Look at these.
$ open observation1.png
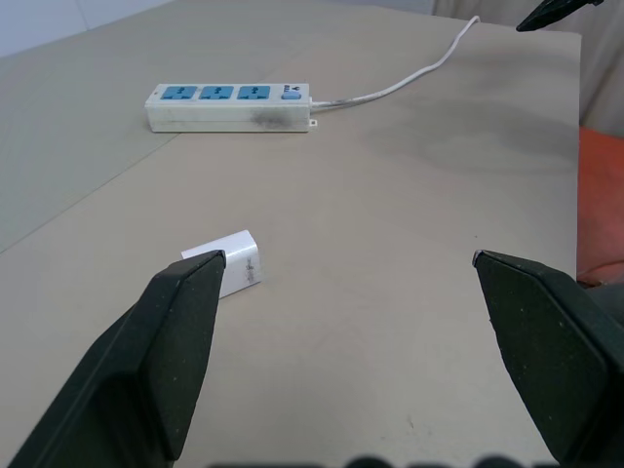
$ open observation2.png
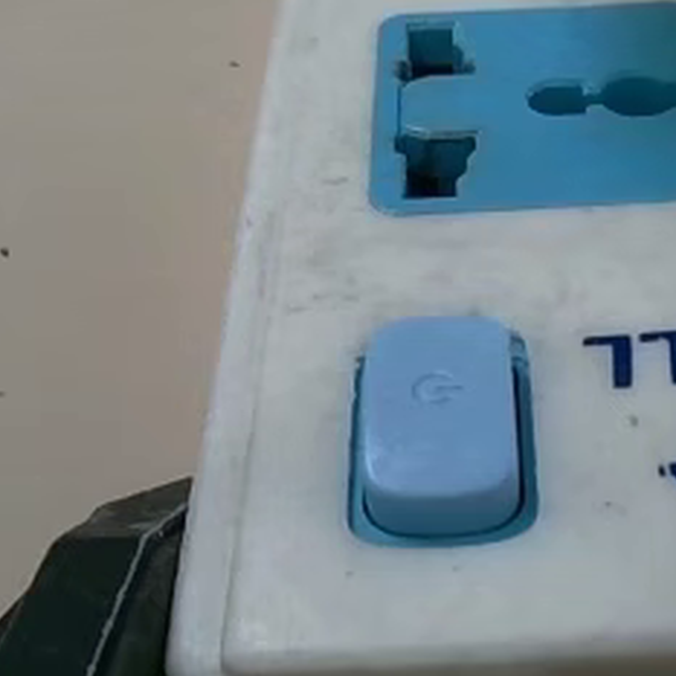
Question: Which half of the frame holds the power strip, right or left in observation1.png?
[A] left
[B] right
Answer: [A] left

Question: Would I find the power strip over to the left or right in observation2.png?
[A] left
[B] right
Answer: [B] right

